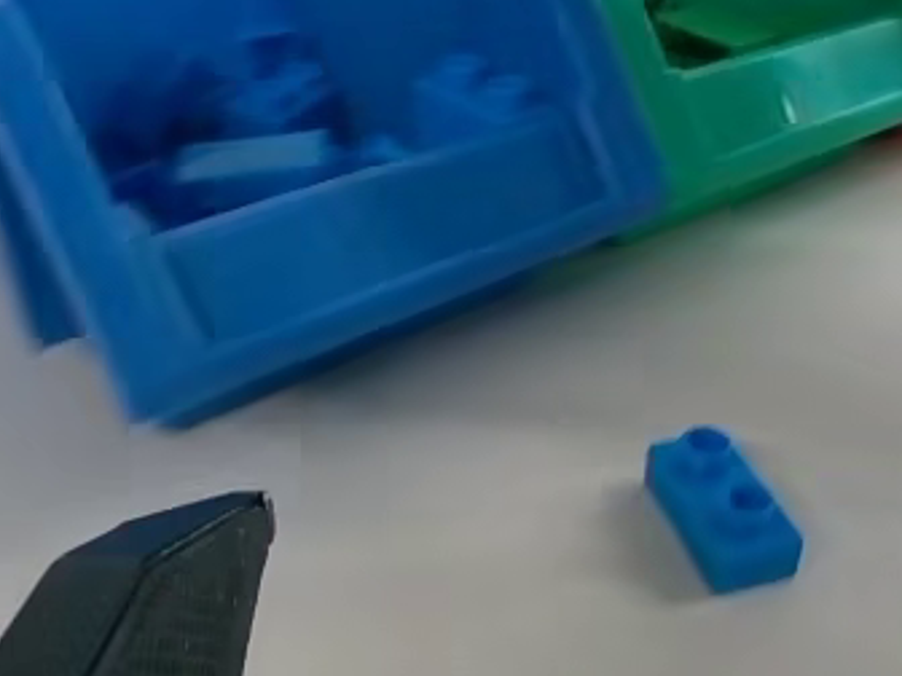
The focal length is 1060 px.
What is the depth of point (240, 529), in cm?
9.2
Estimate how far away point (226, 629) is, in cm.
8.9
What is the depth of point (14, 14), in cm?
18.1
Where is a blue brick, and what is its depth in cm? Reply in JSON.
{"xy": [723, 508], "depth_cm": 18.1}
